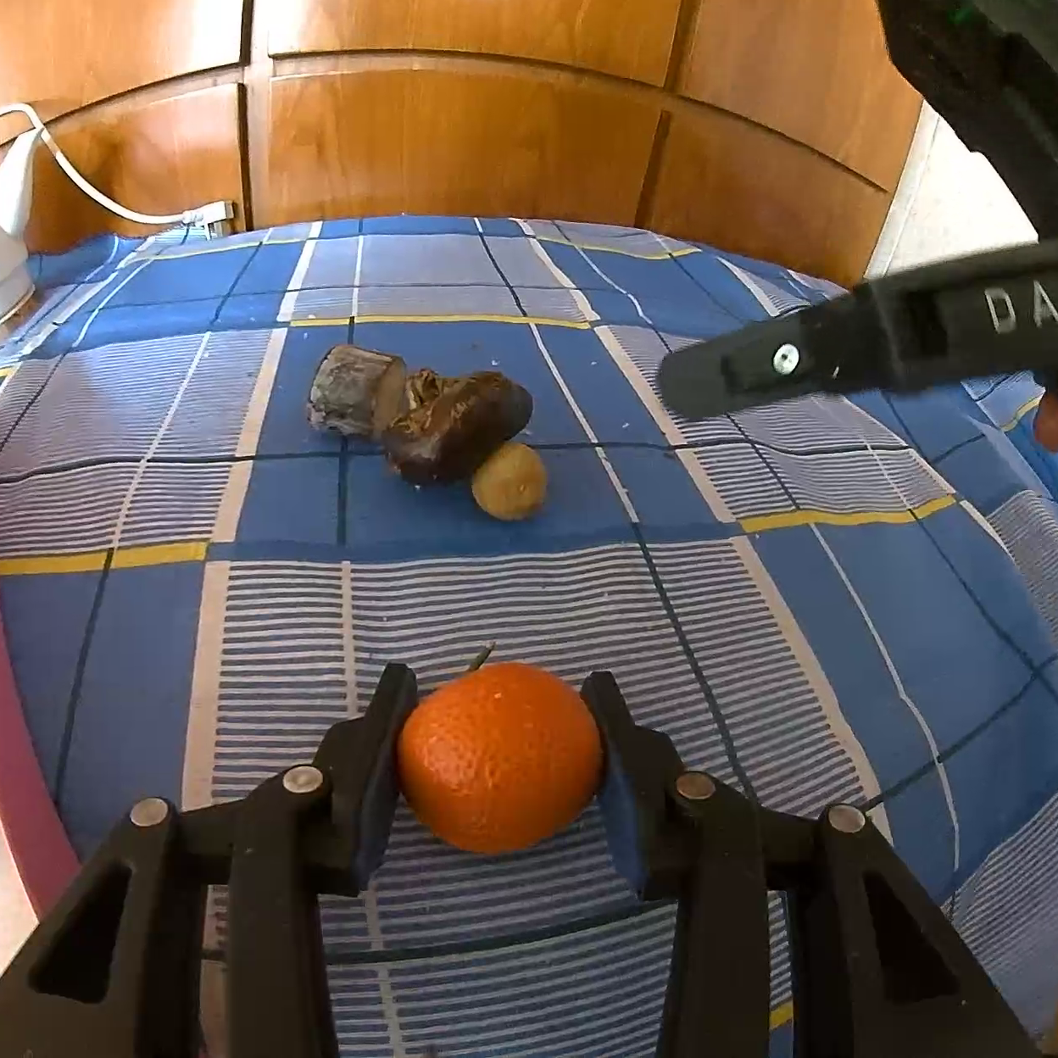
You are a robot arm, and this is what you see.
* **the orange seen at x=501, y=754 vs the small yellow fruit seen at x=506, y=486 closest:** the orange
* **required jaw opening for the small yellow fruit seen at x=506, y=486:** 2.3 cm
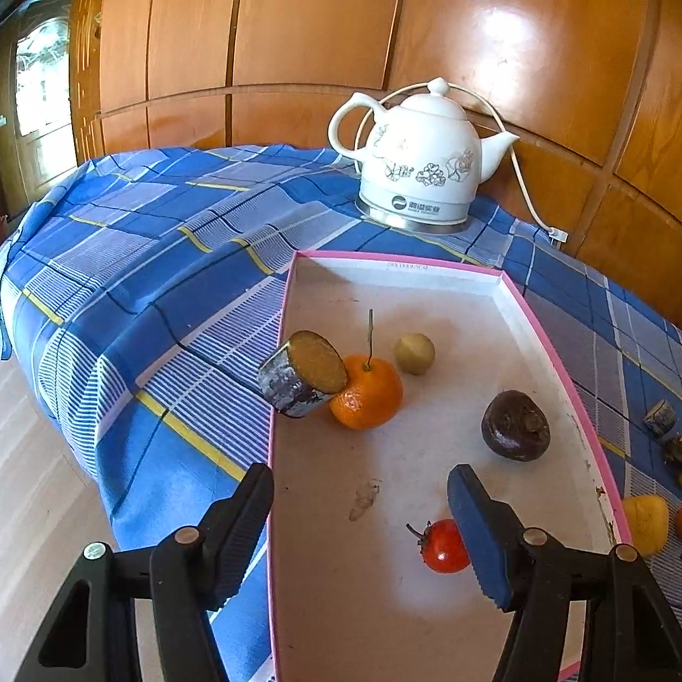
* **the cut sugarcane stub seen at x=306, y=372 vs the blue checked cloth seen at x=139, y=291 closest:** the cut sugarcane stub
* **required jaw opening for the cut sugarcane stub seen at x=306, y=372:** 4.1 cm
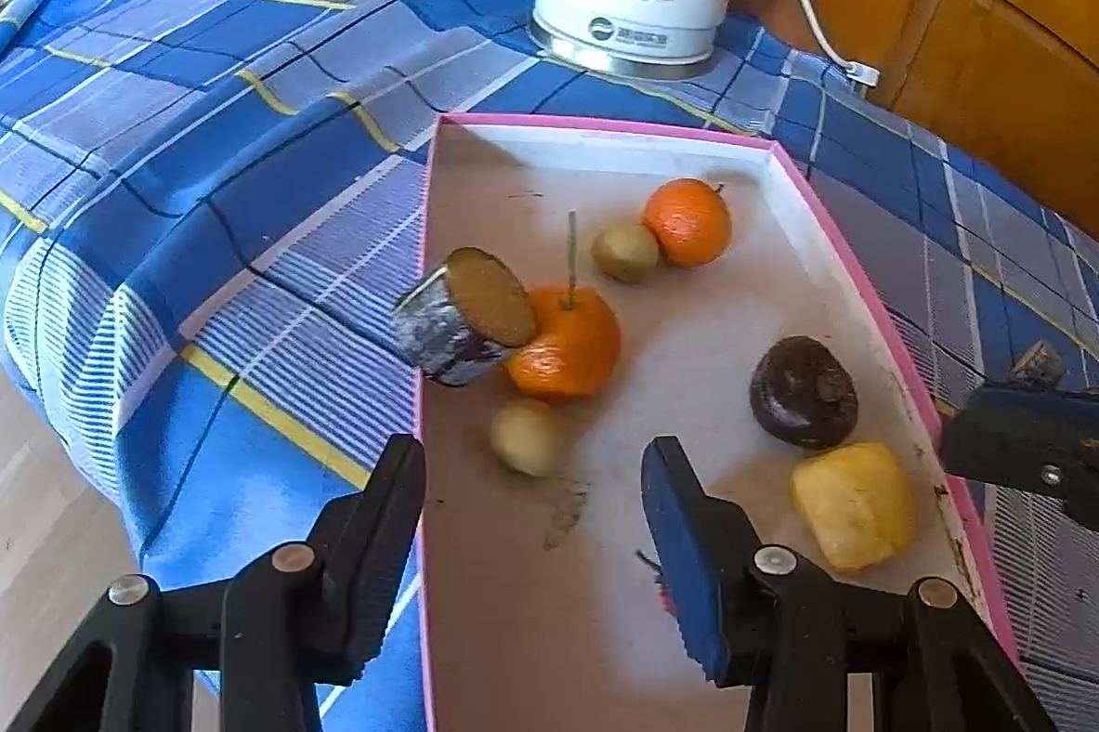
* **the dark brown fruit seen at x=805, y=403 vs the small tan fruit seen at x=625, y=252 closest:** the dark brown fruit
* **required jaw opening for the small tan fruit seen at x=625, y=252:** 2.6 cm
